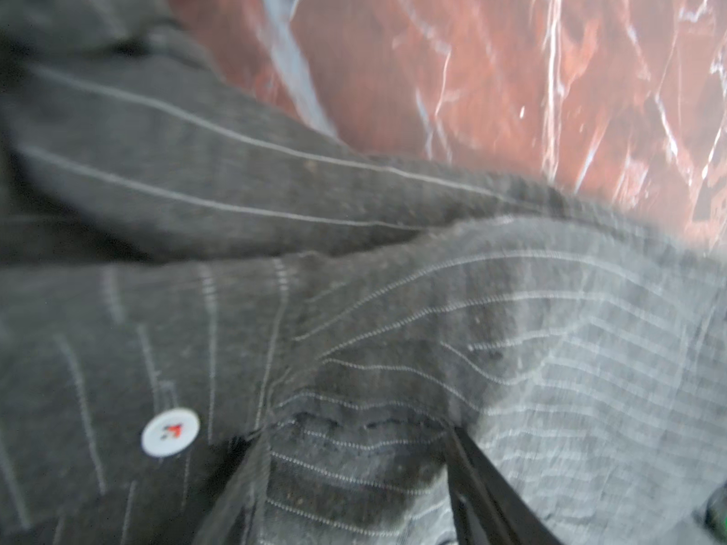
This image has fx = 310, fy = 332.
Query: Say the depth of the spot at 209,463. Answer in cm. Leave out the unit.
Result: 7.4
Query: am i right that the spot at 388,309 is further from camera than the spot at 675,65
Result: Nope.
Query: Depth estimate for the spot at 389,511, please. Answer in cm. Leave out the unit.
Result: 9.6
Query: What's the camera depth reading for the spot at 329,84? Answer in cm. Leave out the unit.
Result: 8.4
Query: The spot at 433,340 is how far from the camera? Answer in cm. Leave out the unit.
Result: 9.6
